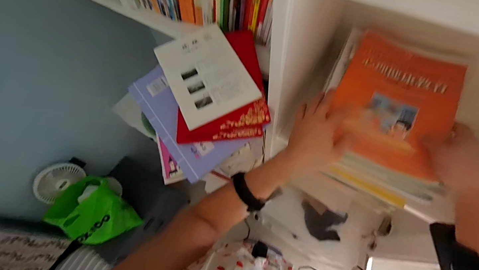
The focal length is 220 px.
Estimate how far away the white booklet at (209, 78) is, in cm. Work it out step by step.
Edge pixels: (188, 33), (226, 115)
True size ≈ 17.7 cm
Size in pixels = sqrt((226 - 188)^2 + (115 - 33)^2) = 90 px
Depth = focal length * true size / size in pixels = 220 * 17.7 / 90 = 43.3 cm
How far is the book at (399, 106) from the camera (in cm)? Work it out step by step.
Edge pixels: (338, 84), (452, 126)
True size ≈ 21.5 cm
Size in pixels = sqrt((452 - 338)^2 + (126 - 84)^2) = 121 px
Depth = focal length * true size / size in pixels = 220 * 21.5 / 121 = 39.1 cm
